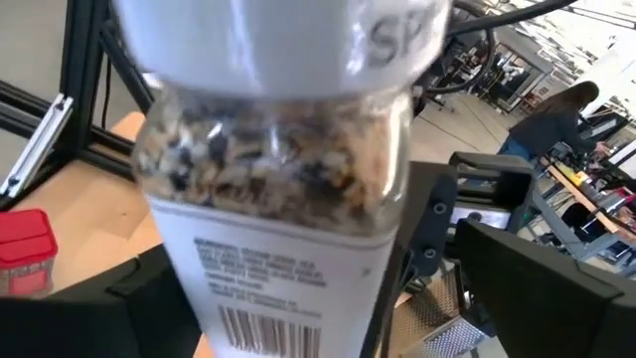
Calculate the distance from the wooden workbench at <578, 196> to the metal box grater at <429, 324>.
319 cm

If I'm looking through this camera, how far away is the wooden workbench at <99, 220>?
46 cm

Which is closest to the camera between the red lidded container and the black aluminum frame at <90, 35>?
the red lidded container

